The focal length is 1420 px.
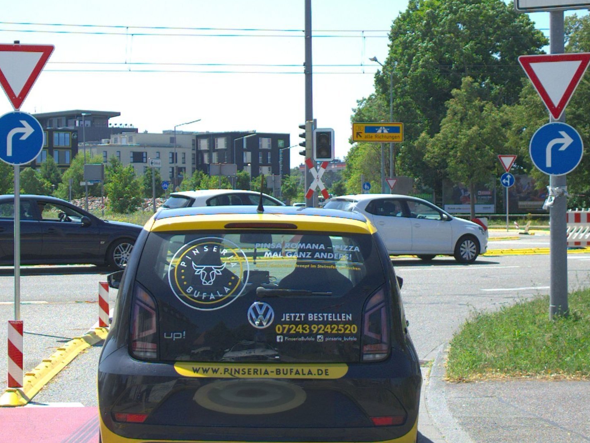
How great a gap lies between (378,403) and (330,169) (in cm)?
3690

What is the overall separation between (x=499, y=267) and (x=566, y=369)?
16.3m

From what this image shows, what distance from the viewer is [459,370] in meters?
12.5

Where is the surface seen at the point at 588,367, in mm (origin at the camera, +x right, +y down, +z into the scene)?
(2571, 1277, 12560)

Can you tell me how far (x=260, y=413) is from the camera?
6.46 meters

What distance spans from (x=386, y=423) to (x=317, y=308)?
607 mm

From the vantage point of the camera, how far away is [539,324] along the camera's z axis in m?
15.3

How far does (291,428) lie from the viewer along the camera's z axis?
21.1 feet

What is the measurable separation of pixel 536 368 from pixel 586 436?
3.20 meters

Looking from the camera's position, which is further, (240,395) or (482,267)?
(482,267)

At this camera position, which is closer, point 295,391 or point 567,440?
point 295,391

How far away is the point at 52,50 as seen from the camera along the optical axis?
52.6 feet

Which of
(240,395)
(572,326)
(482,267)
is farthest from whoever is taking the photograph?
(482,267)

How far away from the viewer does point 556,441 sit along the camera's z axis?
9.15 metres

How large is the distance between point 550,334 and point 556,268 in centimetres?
1444

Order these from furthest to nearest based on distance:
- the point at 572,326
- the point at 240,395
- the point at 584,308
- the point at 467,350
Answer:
the point at 584,308 → the point at 572,326 → the point at 467,350 → the point at 240,395

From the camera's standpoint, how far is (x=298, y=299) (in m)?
7.05

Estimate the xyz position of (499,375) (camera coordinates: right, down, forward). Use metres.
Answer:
(1.77, 1.32, 12.35)

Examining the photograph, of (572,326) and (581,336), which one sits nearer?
(581,336)

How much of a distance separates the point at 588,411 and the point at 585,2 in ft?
22.7

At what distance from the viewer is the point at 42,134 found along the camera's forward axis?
16078mm

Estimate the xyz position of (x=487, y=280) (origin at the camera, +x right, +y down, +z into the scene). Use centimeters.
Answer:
(339, 103, 2514)

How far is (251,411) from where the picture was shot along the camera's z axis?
21.0 ft
